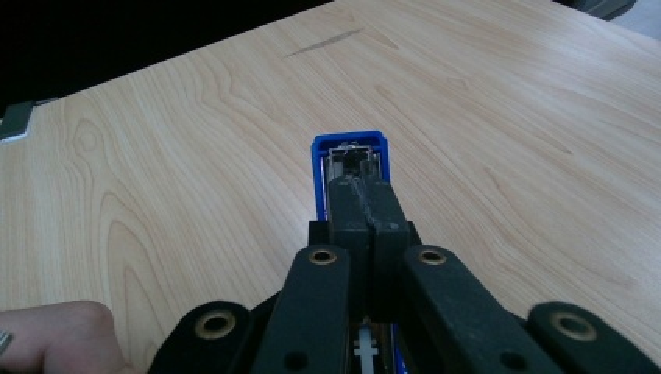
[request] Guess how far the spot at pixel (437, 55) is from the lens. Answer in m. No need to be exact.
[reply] 0.31 metres
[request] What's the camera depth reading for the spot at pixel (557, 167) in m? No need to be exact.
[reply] 0.22 metres
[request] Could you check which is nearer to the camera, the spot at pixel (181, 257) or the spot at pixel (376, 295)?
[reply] the spot at pixel (376, 295)
